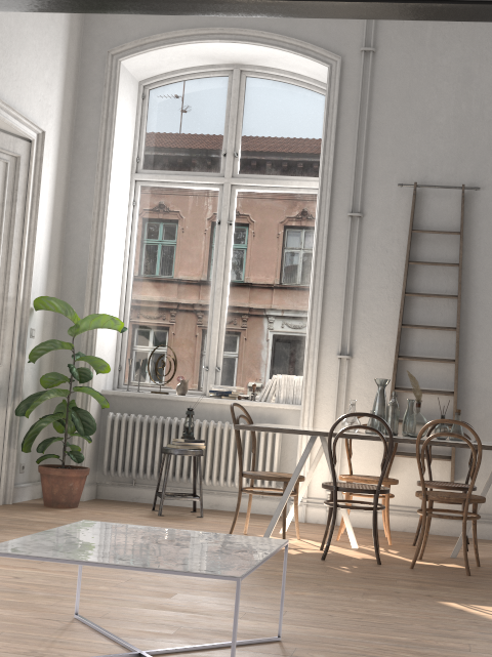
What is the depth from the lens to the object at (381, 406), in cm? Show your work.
Opposite edges: (379, 377), (377, 428)
True size across the line of sight ≈ 35.4 cm
Size in pixels = √((379 − 377)² + (428 − 377)²) = 51 px
Focal length ≈ 910 px
Depth = focal length × true size / size in pixels = 910 × 35.4 / 51 = 631.6 cm
